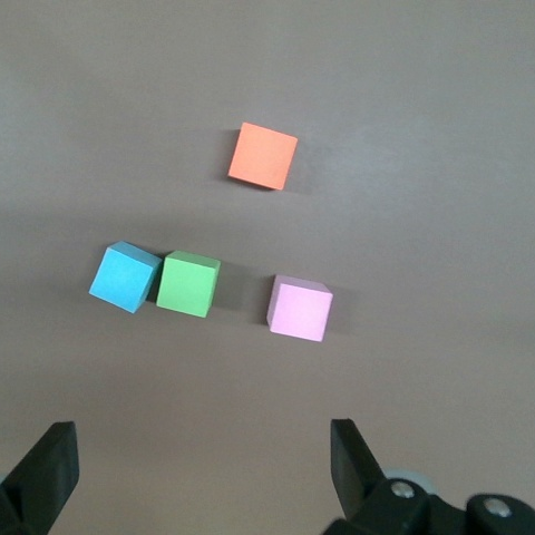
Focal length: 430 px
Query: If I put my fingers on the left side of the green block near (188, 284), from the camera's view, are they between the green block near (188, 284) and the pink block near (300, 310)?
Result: no
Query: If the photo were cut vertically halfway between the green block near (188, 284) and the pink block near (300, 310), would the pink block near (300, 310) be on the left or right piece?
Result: right
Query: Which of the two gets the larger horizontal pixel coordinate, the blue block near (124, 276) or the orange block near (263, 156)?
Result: the orange block
